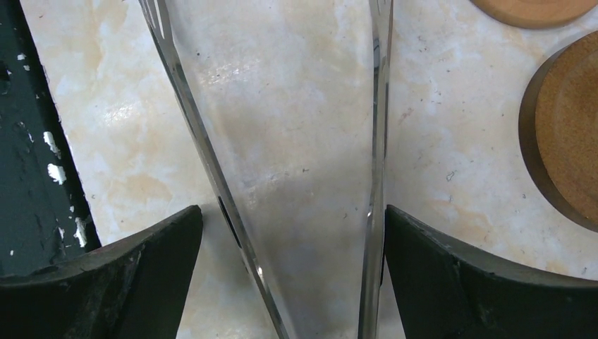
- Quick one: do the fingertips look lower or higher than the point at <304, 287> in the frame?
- higher
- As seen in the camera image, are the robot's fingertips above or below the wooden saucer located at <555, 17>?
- below
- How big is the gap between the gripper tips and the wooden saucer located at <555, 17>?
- roughly 6.8 inches
